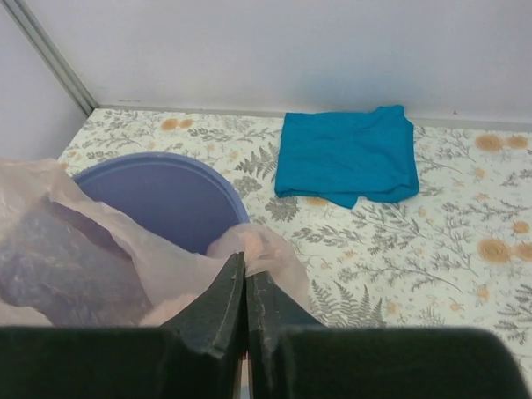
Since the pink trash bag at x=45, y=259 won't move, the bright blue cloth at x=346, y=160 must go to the left in the image to meet it.
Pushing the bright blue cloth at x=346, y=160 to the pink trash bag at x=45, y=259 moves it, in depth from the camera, closer
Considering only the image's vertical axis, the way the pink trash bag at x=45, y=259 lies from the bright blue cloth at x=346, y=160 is down.
